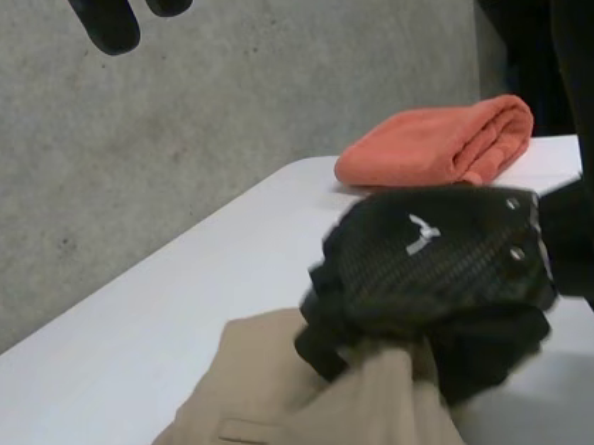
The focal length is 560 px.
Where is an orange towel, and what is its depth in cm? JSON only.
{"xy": [437, 145], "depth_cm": 64.5}
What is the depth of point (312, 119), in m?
1.078
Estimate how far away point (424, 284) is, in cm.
24.7
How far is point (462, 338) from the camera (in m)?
0.253
